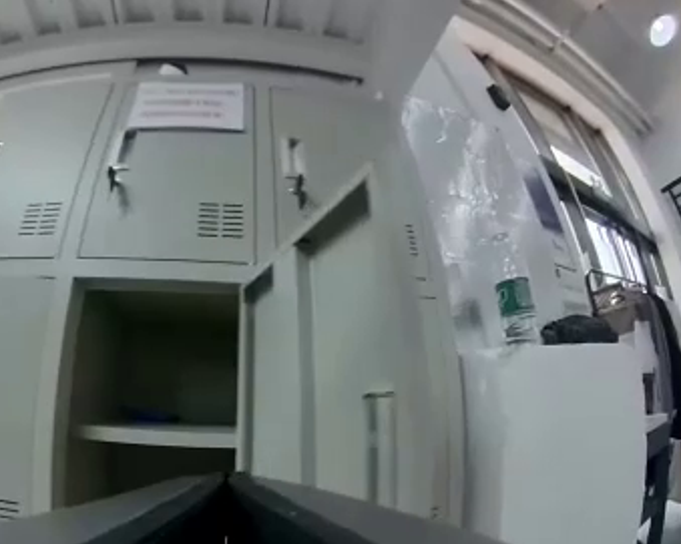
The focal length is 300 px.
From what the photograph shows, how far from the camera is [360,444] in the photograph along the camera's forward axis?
198 mm

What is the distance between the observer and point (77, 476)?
253mm

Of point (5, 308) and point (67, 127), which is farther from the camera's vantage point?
point (67, 127)

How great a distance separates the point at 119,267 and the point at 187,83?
0.437 metres

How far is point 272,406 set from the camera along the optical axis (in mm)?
307

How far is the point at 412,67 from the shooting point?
1.466 meters

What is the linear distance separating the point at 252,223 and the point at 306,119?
281 millimetres

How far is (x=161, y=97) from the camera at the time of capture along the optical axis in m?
0.498

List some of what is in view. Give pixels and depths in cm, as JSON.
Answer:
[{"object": "white paper notice", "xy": [187, 107], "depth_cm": 50.5}]

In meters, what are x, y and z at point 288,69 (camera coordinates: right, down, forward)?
(-0.196, -1.027, 1.433)

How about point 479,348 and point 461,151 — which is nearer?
point 479,348

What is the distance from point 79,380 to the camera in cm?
29.7

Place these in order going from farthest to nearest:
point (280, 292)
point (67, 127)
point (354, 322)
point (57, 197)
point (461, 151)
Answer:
point (461, 151) > point (67, 127) > point (57, 197) > point (280, 292) > point (354, 322)

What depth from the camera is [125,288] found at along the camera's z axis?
13.80 inches

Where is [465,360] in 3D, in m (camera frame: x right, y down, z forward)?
(0.206, 0.134, 0.493)

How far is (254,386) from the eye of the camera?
13.69 inches

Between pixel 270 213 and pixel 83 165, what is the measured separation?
33.0 centimetres

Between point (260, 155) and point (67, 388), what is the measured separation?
47.7 cm
